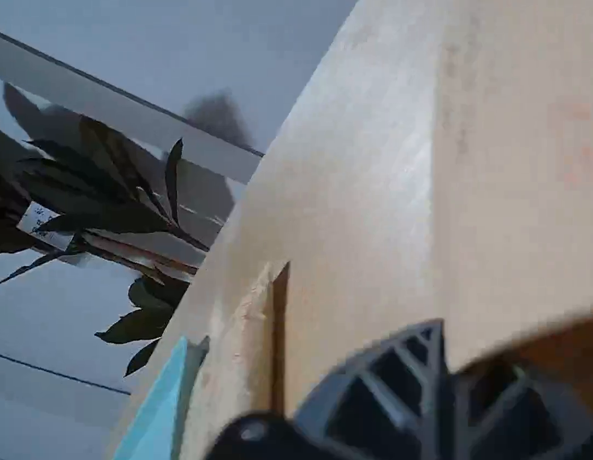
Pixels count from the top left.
Tell me how far into the scene the spot at 113,216 sits, measured from the camera. Answer: 139 centimetres
From where the camera sits, does the spot at 283,451 lie nearer than the spot at 211,223? (Y/N) Answer: Y
What's the depth to the spot at 70,247? Answer: 144 centimetres
Which is nearer to the camera, would you say: the spot at 4,276 or the spot at 234,409? Answer: the spot at 234,409
